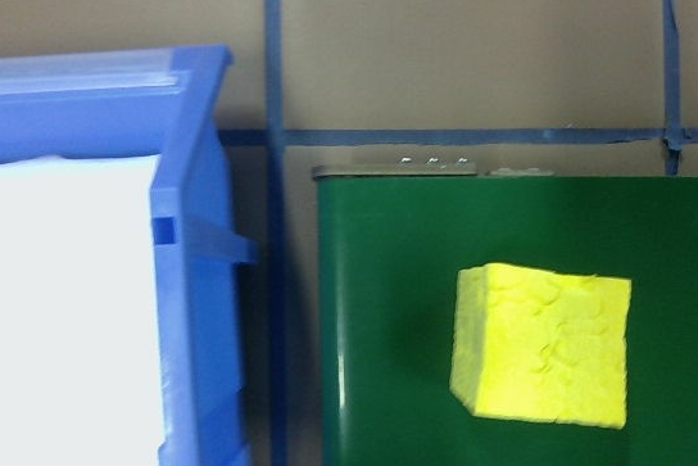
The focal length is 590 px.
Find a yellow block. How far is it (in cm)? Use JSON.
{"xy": [539, 354], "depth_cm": 24.4}
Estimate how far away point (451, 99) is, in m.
0.356
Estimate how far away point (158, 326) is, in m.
0.227
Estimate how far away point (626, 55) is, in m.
0.359
